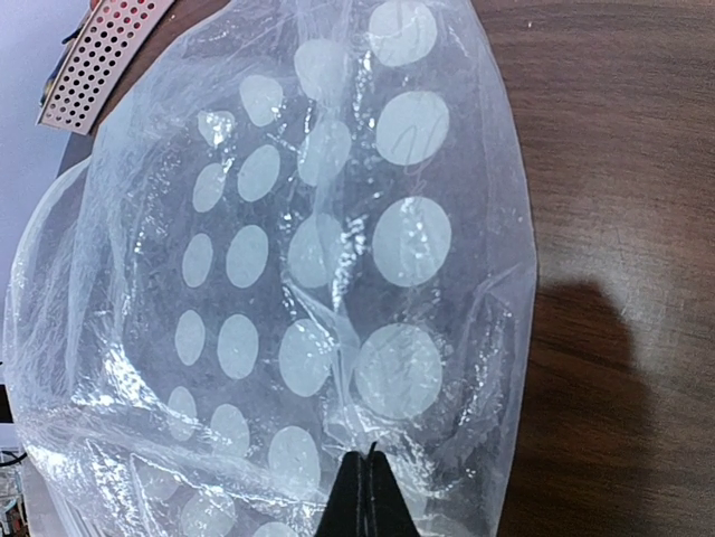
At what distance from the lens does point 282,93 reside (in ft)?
0.58

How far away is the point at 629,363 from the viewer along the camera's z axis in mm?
83

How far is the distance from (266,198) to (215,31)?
18.6cm

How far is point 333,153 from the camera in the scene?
0.15m

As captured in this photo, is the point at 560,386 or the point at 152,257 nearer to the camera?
the point at 560,386

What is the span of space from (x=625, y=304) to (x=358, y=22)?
164 millimetres

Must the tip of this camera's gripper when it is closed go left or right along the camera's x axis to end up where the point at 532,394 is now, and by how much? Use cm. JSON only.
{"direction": "right", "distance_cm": 4.6}

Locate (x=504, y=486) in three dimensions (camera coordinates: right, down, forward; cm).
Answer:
(4.2, 6.5, 9.4)

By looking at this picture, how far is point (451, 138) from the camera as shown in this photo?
0.12m

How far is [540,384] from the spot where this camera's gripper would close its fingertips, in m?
0.05

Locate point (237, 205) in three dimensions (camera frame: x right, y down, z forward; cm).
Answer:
(-6.2, -3.0, 17.9)

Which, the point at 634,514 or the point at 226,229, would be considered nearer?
the point at 634,514

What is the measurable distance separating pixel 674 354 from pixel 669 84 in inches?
3.31

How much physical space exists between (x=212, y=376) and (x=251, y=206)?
0.274 feet

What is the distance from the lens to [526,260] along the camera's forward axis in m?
0.10

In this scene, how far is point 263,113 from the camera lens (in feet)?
0.60

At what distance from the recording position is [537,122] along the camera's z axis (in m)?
0.11

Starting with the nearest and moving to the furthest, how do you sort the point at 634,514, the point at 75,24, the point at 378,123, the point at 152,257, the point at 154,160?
1. the point at 634,514
2. the point at 378,123
3. the point at 152,257
4. the point at 154,160
5. the point at 75,24

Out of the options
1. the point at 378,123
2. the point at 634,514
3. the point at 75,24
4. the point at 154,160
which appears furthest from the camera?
the point at 75,24

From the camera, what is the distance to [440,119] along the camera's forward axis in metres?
0.13

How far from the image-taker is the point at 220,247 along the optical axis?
180 millimetres

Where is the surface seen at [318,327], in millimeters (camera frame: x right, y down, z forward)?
(-16, 22, 138)

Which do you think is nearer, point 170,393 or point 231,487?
point 231,487

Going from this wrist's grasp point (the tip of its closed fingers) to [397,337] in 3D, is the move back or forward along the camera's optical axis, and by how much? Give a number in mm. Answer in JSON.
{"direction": "forward", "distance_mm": 29}

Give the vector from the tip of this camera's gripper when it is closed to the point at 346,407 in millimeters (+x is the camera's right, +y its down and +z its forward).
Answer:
(-7, -6, 33)

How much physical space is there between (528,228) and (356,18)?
5.22 inches
